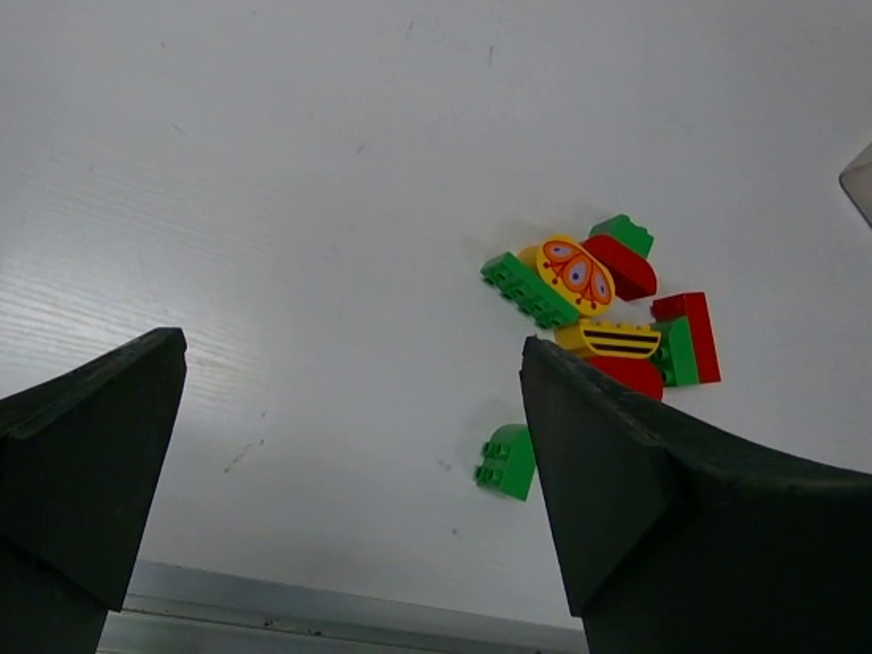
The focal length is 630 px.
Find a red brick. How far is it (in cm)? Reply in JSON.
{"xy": [701, 324], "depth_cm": 42.9}
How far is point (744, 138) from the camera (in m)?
0.518
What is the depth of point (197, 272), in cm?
36.9
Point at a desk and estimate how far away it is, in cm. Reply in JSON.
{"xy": [183, 130], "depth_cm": 38.3}
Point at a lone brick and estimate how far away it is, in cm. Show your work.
Location: (508, 461)
Edges: (498, 494), (519, 424)
Size in pixels = √((519 − 498)² + (494 − 424)²) = 73 px
Actual size ≈ 4.4 cm
Depth = focal length × actual size ÷ size in pixels = 630 × 4.4 ÷ 73 = 38.0 cm
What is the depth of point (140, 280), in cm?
35.9
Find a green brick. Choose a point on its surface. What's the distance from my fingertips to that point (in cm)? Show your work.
Where the fingertips would meet: at (348, 348), depth ≈ 14.9 cm
Green brick: at (523, 286), depth ≈ 39.8 cm
Ahead = object depth − fingertip depth = 39.8 − 14.9 = 24.9 cm
Right of the fingertips ≈ 10.2 cm
Down from the fingertips ≈ -1.2 cm
Straight-line distance = √(ahead² + right² + down²) = √(24.9² + 10.2² + (-1.2)²) = 26.9 cm
